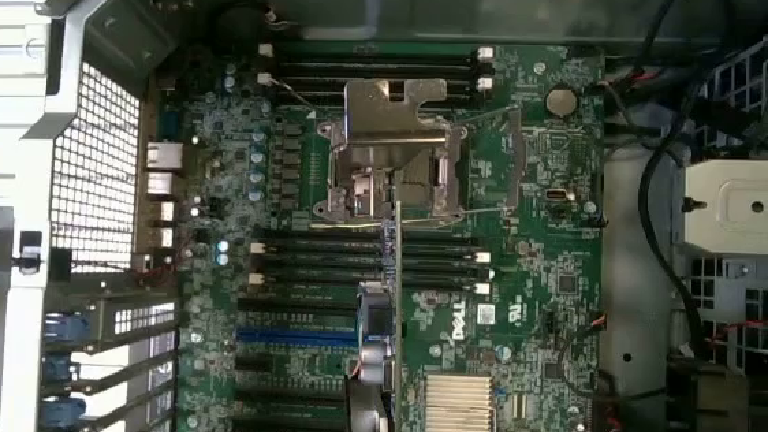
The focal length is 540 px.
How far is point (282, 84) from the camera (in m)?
0.371
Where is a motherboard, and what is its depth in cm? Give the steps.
Position in the image: (273, 215)
Edges: (178, 272), (600, 272)
Apparent span = 600 - 178 = 422 px
Real span ≈ 28.8 cm
Distance = focal length · real span / apparent span = 540 · 28.8 / 422 = 36.9 cm
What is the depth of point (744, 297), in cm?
30.4
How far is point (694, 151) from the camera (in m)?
0.343
